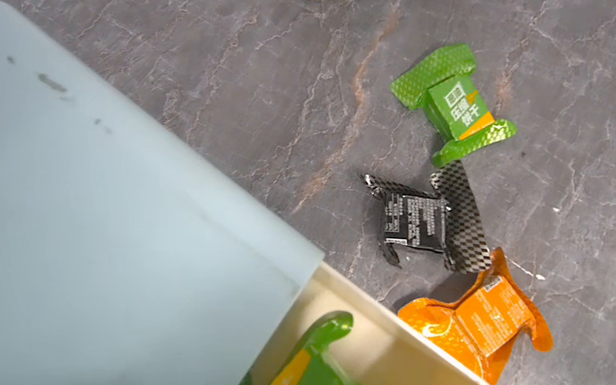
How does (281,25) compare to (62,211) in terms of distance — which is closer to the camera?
(62,211)

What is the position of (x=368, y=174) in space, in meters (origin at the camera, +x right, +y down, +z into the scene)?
(0.043, -0.012, 0.297)

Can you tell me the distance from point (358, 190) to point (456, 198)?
0.067m

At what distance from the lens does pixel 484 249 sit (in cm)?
25.9

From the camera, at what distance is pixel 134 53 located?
0.308m

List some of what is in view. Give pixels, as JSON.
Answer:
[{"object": "drawer", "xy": [399, 360]}]

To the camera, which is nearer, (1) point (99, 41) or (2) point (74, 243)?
(2) point (74, 243)

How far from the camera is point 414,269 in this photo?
0.283 metres

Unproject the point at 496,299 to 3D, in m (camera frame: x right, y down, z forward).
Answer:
(0.121, 0.064, 0.263)

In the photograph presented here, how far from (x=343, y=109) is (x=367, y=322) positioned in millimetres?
193

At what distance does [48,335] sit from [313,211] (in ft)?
0.642

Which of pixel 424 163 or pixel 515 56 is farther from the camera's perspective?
pixel 515 56

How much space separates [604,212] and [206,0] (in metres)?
0.333

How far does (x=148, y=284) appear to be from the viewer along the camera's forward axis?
0.363ft

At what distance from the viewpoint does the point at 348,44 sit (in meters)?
0.320

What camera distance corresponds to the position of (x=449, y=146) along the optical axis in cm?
29.3

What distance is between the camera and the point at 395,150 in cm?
30.3

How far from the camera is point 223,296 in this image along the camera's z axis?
111 mm
